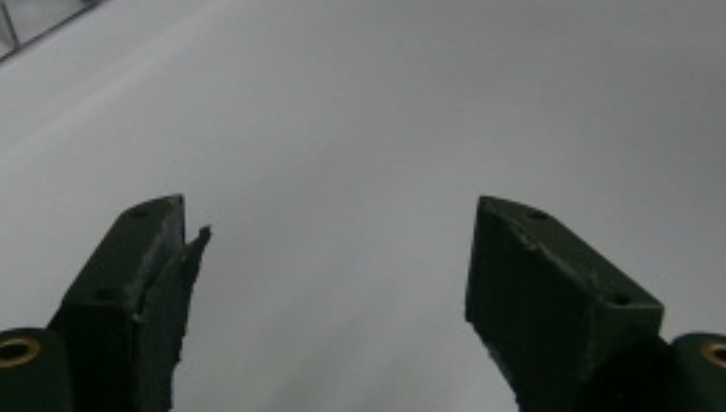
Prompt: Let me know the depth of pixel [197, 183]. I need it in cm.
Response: Around 21.1 cm

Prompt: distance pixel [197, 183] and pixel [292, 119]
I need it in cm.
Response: Around 4.7 cm

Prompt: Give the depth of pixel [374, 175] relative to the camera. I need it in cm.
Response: Around 22.7 cm

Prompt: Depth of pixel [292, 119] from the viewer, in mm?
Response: Around 235 mm

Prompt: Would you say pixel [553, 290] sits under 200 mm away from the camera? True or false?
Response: True

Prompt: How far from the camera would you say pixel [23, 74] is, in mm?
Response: Around 225 mm

